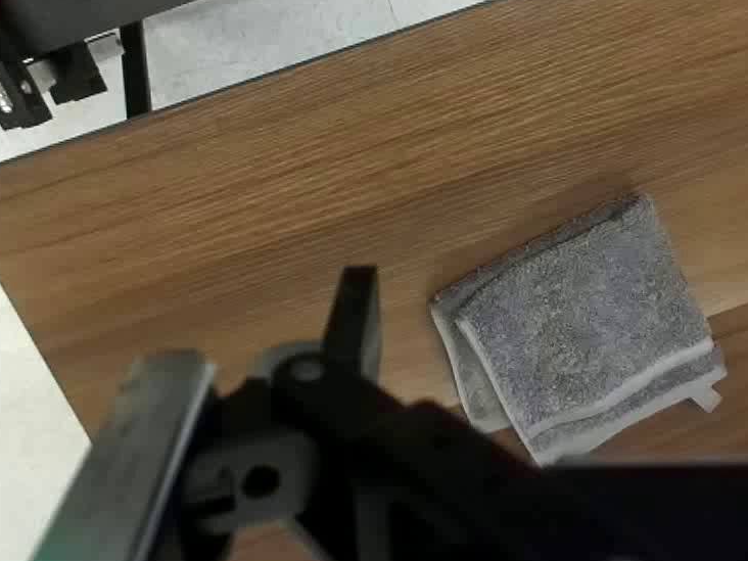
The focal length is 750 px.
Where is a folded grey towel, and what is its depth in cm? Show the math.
Pixel: (591, 331)
Endpoints: (460, 397), (690, 292)
Span in pixels = sqrt((690 - 460)**2 + (397 - 292)**2) = 253 px
Physical span ~ 19.5 cm
Distance = focal length * physical span / span in pixels = 750 * 19.5 / 253 = 57.8 cm
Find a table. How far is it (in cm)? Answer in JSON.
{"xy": [459, 138], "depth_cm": 51.9}
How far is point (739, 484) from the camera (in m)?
0.09
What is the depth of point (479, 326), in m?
0.54
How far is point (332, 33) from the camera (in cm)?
115.2
